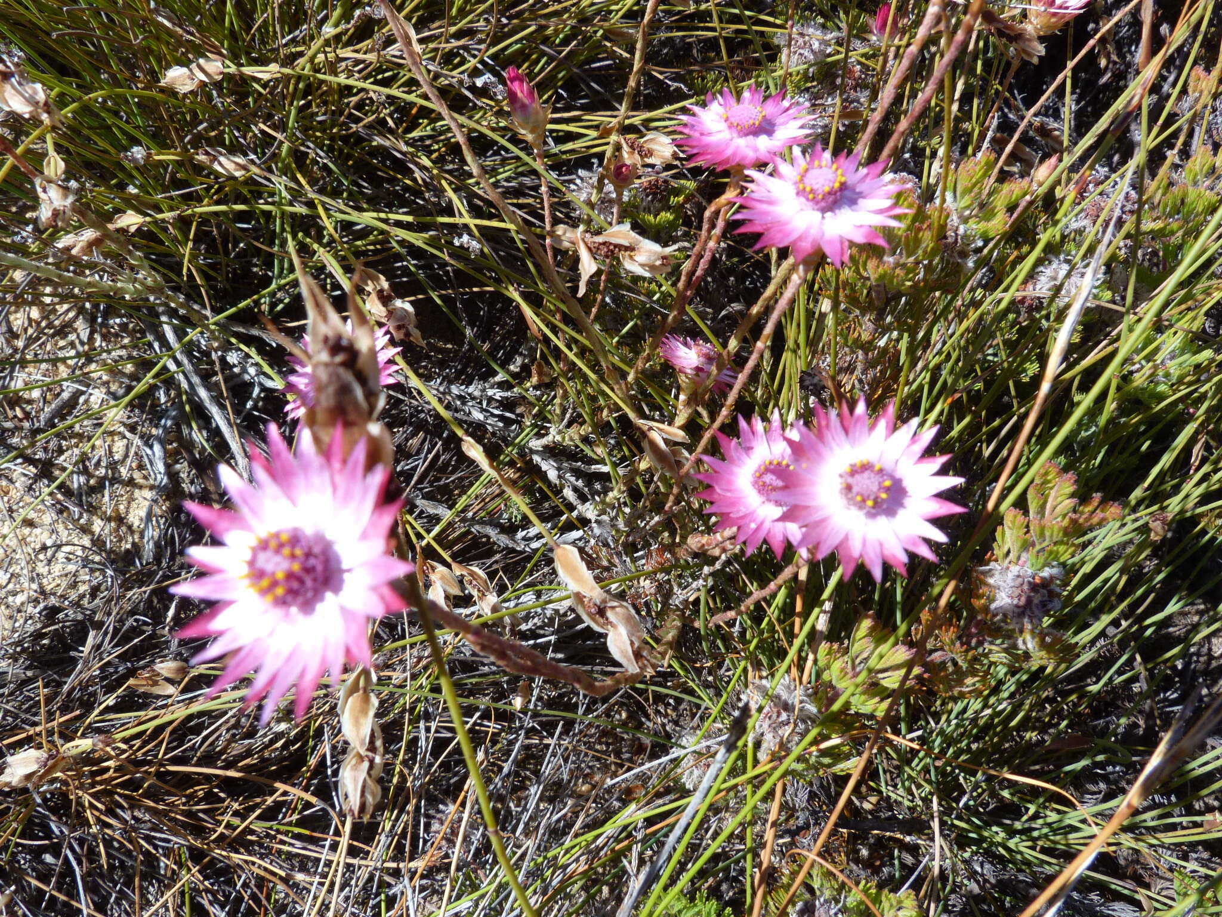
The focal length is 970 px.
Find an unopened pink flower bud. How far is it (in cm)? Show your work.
Location: (525, 105)
Endpoints: (510, 67), (542, 144)
Size in the image = sqrt((542 - 510)^2 + (144 - 67)^2) = 83 px
Real size: about 1.5 cm
Distance from the camera = focal length * real size / size in the image = 970 * 1.5 / 83 = 17.5 cm
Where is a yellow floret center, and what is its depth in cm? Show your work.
Location: (291, 568)
Endpoints: (242, 574), (338, 565)
Size in the image = sqrt((338 - 242)^2 + (574 - 565)^2) = 96 px
Real size: about 1.2 cm
Distance from the camera = focal length * real size / size in the image = 970 * 1.2 / 96 = 12.1 cm
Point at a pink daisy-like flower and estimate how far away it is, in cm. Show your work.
Location: (296, 569)
Endpoints: (259, 720), (335, 437)
Size in the image = sqrt((335 - 259)^2 + (720 - 437)^2) = 293 px
Real size: about 3.7 cm
Distance from the camera = focal length * real size / size in the image = 970 * 3.7 / 293 = 12.2 cm
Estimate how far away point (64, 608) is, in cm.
23.8
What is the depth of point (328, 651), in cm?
11.9
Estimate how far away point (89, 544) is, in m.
0.242
